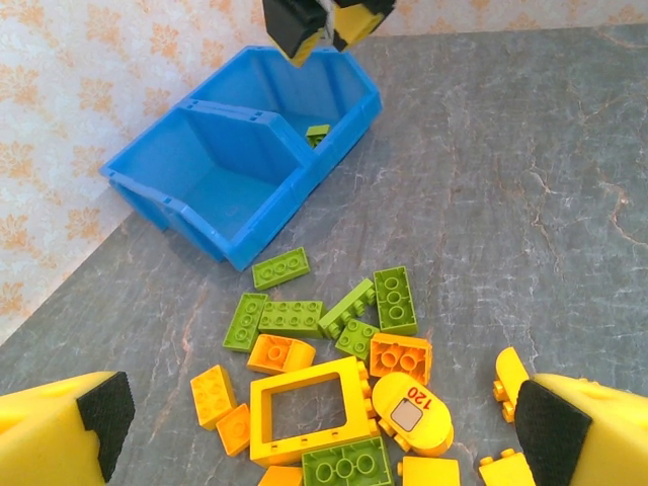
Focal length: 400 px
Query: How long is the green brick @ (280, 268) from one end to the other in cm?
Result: 6.5 centimeters
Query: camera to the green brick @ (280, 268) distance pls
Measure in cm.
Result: 45.3 centimeters
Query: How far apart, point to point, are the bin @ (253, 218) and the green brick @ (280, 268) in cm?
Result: 6.5 centimeters
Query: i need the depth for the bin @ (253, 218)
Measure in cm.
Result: 44.9 centimeters
